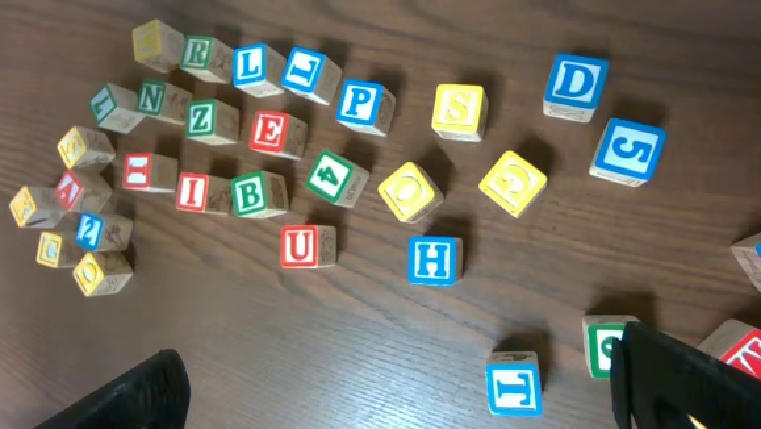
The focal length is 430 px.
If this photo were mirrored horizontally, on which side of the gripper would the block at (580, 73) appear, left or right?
Left.
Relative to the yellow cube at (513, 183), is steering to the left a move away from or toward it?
Away from.
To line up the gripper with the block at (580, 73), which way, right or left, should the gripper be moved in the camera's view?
Right.
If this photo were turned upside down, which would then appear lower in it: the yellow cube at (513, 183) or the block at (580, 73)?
The block.
